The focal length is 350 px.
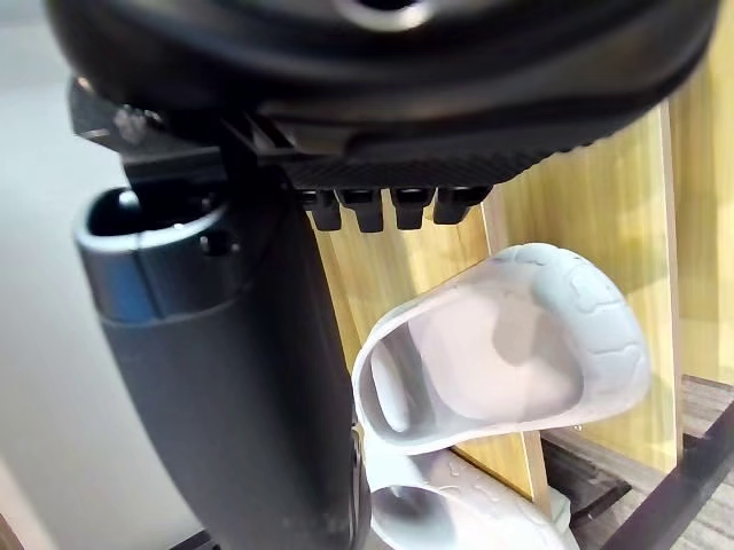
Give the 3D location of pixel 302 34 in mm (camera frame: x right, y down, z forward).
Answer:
(-8, -27, 38)

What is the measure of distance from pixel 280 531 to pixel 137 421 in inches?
11.77

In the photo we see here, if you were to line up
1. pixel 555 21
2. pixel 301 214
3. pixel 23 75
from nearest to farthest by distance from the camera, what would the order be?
pixel 555 21
pixel 301 214
pixel 23 75

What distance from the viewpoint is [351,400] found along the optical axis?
0.250ft

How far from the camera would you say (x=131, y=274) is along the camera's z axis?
0.044m

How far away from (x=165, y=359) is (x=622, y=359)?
0.148 meters

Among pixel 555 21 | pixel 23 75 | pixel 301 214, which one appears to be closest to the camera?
pixel 555 21

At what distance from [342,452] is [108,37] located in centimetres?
7.5

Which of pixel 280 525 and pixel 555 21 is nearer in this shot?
pixel 555 21

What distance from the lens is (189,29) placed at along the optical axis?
0.121ft

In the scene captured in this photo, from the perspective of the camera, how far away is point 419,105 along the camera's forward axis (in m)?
0.045

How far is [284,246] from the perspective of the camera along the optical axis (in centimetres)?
5.4

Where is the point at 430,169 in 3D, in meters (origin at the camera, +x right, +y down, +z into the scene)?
(0.010, -0.021, 0.065)

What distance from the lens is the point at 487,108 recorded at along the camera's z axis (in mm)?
46

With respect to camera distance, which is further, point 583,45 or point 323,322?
point 323,322

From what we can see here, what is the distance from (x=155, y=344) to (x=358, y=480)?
5.6cm

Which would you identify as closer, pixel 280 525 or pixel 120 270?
pixel 120 270

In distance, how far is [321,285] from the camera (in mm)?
65

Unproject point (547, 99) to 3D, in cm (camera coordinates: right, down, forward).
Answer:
(2.2, -2.4, 4.5)

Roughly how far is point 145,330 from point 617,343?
149mm

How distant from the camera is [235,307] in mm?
48

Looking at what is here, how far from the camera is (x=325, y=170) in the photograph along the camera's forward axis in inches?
2.39

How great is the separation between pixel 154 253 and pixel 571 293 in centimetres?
14.1
